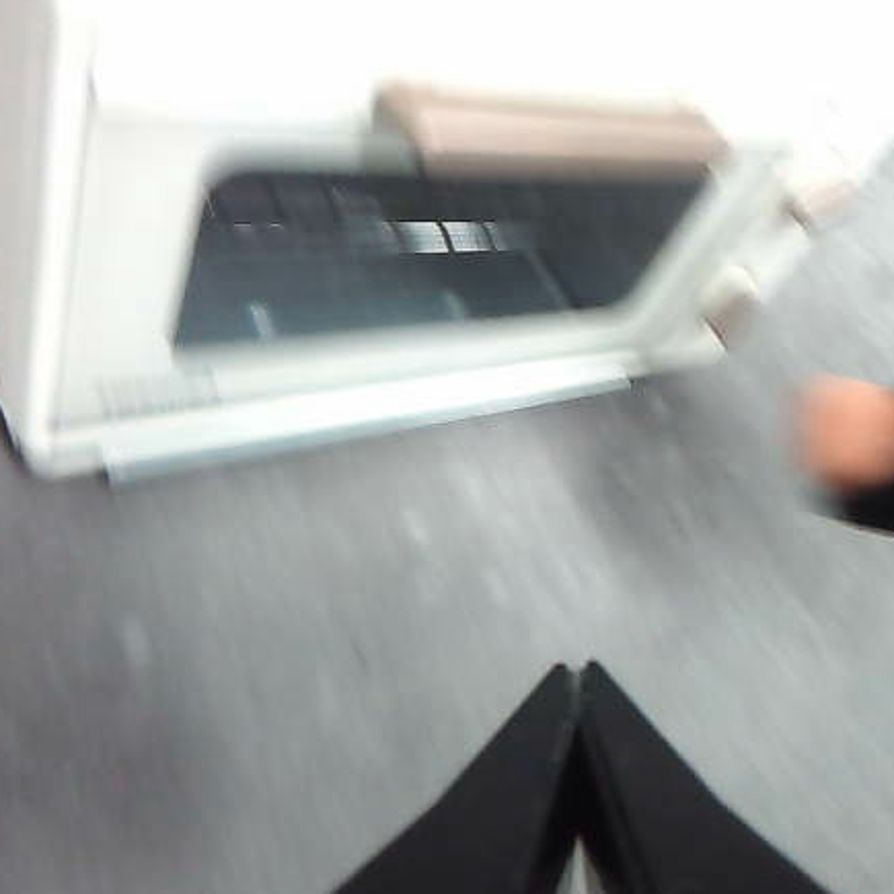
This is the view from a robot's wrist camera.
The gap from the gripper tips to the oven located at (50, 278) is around 220 millimeters.
